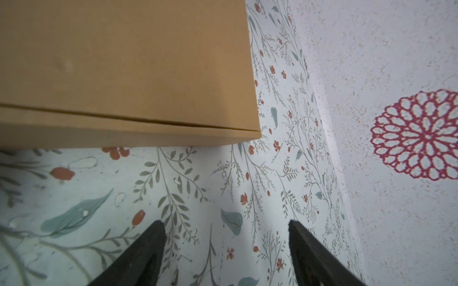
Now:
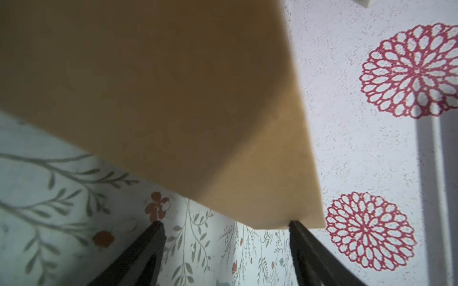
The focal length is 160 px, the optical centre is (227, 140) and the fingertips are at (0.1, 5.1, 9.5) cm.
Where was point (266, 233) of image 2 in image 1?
[285, 167]
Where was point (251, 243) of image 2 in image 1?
[264, 177]
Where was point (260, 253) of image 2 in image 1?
[280, 187]
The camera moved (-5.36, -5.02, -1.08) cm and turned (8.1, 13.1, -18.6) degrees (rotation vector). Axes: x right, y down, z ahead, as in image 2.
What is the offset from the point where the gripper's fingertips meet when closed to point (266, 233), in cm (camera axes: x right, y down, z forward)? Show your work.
Match in image 1: (285, 167)
Lens distortion: small
With the camera's turn undone = (285, 167) rotated by (-8.1, -13.1, 18.6) degrees = (233, 200)
Shift in x = 233 - 266 = -33 px
Pixels from centre = 233 - 227 = 6 px
Depth = (focal length * move right - pixels from centre * move ahead) / shift = (160 * (-5.36) - 6 * (-1.08)) / (-33) = (-857.6 - (-6.48)) / (-33) = -851.12 / (-33) = 25.8 cm
Right of the camera: about 6.3 cm
Down from the camera: about 14.1 cm
Offset = (right, down, depth) - fingertips = (6.3, 14.1, 25.8) - (0.1, 5.1, 9.5) = (6.2, 9.0, 16.3) cm
Between the fingers? no
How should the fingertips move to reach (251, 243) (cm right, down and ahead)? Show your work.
Match in image 1: (264, 177)
Lens distortion: small
With the camera's turn undone = (264, 177) rotated by (-8.1, -13.1, 18.6) degrees = (210, 205)
Shift in x = 210 - 251 = -41 px
Pixels from centre = 210 - 227 = -17 px
Depth = (focal length * move right - pixels from centre * move ahead) / shift = (160 * (-5.36) - (-17) * (-1.08)) / (-41) = (-857.6 - 18.36) / (-41) = -875.96 / (-41) = 21.4 cm
Right of the camera: about 3.2 cm
Down from the camera: about 13.0 cm
Offset = (right, down, depth) - fingertips = (3.2, 13.0, 21.4) - (0.1, 5.1, 9.5) = (3.1, 7.9, 11.9) cm
Between the fingers? no
